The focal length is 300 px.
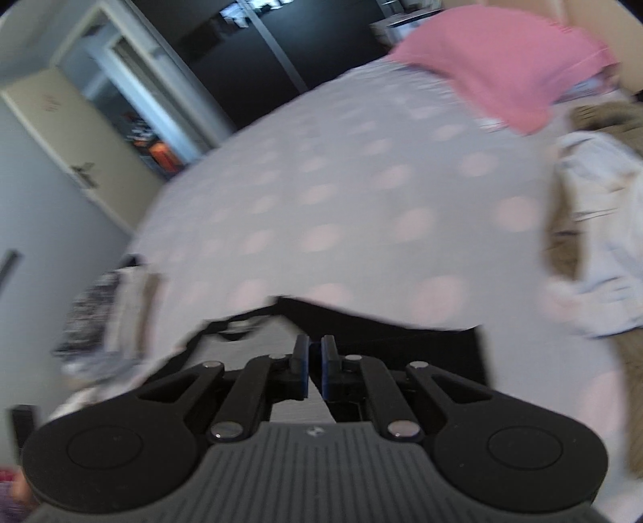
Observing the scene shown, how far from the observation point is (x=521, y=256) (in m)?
0.318

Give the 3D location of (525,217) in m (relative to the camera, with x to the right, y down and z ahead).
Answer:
(0.289, -0.076, 0.342)

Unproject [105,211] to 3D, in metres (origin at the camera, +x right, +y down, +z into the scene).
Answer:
(-1.487, -0.426, 1.704)

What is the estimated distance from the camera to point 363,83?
0.948 metres

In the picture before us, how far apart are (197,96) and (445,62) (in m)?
1.720

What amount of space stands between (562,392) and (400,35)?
1.533 meters

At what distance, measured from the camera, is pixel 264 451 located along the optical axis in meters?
0.050

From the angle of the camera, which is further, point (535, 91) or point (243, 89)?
point (243, 89)

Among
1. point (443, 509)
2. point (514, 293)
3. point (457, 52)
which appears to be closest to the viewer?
point (443, 509)

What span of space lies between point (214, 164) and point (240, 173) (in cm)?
34.4

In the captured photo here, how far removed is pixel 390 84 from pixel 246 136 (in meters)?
0.677

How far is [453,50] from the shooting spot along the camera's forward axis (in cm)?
53.2

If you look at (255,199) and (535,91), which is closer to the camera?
(535,91)

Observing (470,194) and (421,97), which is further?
(421,97)

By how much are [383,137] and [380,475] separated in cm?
70.5

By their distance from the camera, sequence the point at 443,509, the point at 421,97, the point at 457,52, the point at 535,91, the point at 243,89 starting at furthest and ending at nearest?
the point at 243,89
the point at 421,97
the point at 457,52
the point at 535,91
the point at 443,509

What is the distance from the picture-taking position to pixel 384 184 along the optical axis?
53.4 cm

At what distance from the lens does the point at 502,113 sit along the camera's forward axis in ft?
1.482

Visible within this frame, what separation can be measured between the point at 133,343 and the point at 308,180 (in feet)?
1.876

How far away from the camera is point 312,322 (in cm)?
42.8

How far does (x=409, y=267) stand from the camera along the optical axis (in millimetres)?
402

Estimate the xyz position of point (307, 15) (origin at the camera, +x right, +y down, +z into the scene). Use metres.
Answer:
(-0.065, -1.605, 1.374)

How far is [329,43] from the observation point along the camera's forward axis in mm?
1482
